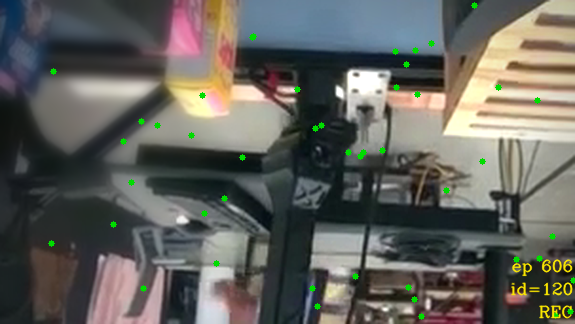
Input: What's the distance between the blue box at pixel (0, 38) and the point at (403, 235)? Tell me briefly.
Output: roughly 30.5 inches
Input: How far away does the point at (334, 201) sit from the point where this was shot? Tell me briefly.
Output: Roughly 43.9 inches.
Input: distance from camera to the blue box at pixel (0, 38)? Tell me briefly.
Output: Maybe 21.0 inches.
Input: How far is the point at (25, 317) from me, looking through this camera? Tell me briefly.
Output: Depth: 20.2 inches.
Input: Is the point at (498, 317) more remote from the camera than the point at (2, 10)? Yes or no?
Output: yes
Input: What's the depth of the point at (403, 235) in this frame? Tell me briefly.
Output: The point at (403, 235) sits about 44.0 inches away.
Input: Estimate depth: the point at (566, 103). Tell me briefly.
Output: Maybe 14.8 inches.
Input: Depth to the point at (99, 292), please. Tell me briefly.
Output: The depth is 204.0 inches.
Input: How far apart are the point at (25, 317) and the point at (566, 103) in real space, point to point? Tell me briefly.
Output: Best guess: 17.2 inches.
